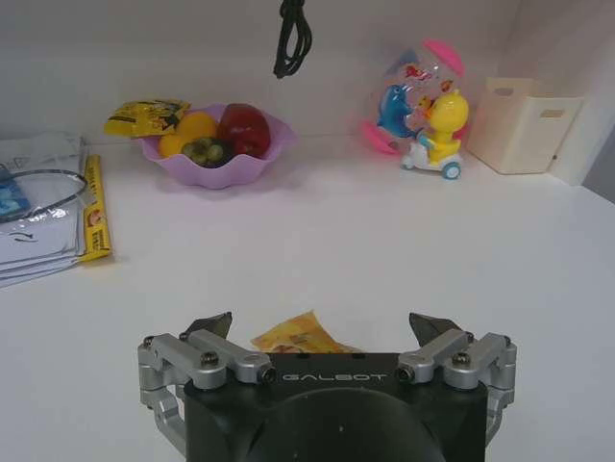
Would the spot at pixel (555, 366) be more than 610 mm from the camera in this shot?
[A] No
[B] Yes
[A] No
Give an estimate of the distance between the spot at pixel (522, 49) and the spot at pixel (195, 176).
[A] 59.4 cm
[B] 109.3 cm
[A] 59.4 cm
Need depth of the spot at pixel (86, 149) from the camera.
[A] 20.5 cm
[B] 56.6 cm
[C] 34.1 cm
[B] 56.6 cm
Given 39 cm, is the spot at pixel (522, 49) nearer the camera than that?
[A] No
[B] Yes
[A] No
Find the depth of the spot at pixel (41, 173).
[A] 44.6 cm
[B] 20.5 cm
[A] 44.6 cm
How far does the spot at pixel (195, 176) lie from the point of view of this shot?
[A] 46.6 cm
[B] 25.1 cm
[A] 46.6 cm
